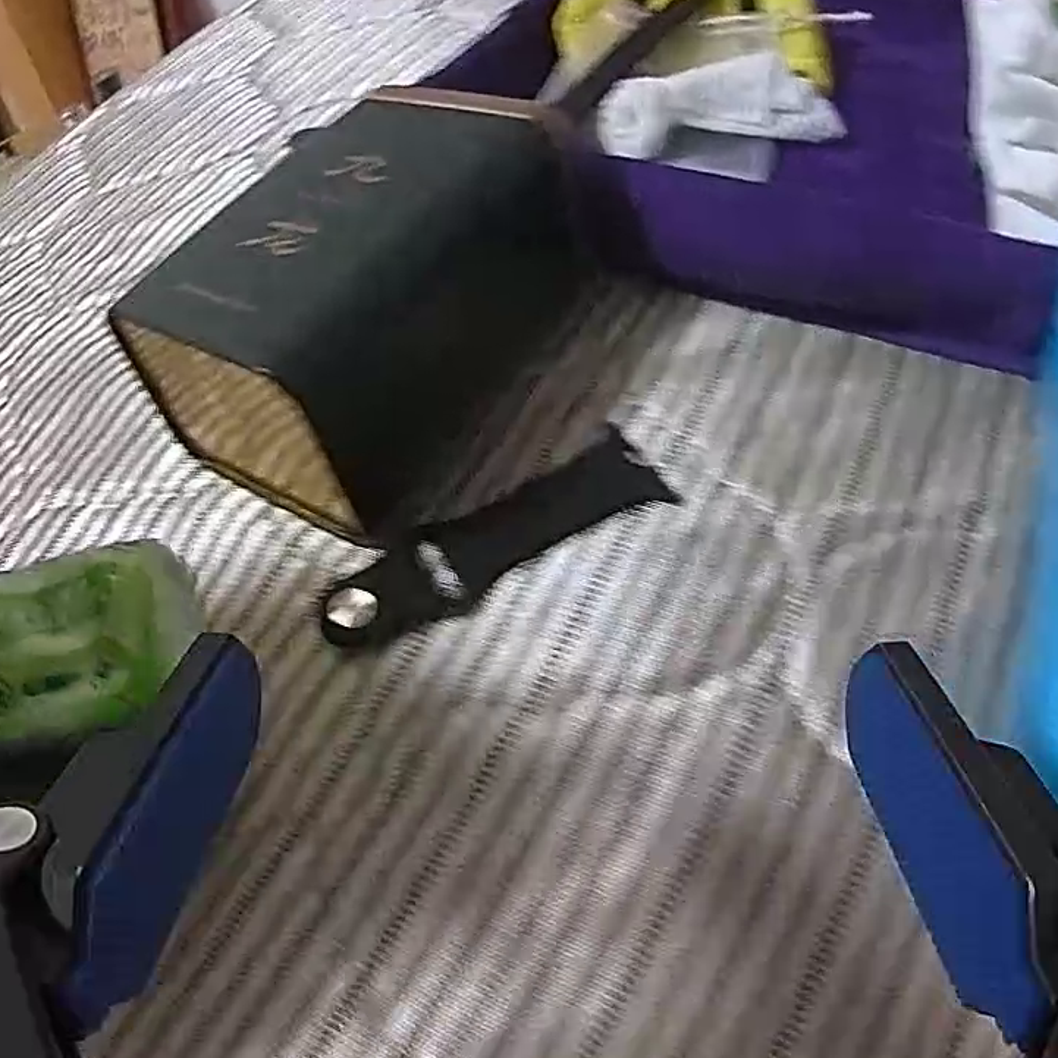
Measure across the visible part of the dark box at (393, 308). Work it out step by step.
Real size ≈ 9.0 cm
Edge pixels: (251, 186), (495, 395)
Apparent size = √((495 − 251)² + (395 − 186)²) = 321 px
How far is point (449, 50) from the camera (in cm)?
43.6
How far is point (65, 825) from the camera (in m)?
0.073
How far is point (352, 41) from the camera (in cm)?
46.6
